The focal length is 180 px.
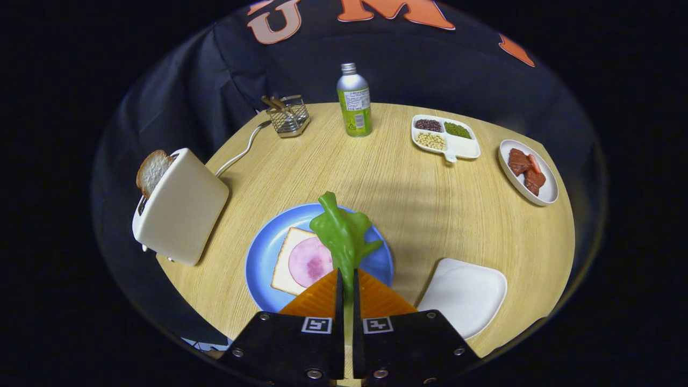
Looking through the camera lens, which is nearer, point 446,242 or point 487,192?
point 446,242

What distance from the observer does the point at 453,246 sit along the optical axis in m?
0.22

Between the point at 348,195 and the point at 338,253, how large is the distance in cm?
16.9

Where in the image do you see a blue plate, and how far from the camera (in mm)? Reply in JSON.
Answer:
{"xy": [263, 253], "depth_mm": 237}

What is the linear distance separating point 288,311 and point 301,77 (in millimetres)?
871

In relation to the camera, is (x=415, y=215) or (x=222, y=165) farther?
(x=222, y=165)

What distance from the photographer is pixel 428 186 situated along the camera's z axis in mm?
285

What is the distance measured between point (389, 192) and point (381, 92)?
48.7cm

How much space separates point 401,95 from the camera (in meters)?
0.49

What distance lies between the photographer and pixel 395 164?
32.5 cm

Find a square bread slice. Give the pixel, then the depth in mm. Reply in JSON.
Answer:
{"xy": [285, 263], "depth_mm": 215}

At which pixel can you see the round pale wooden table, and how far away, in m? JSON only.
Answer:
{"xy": [430, 204], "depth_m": 0.266}

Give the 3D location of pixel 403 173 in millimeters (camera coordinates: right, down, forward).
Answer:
(101, -56, 309)

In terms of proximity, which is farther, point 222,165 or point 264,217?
point 222,165

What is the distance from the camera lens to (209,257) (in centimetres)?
26.0

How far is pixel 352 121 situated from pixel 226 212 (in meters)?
0.36

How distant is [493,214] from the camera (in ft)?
0.75

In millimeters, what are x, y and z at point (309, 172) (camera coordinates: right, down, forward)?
(-78, -64, 348)

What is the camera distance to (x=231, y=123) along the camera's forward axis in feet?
2.52

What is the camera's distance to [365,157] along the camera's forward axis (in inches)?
13.72
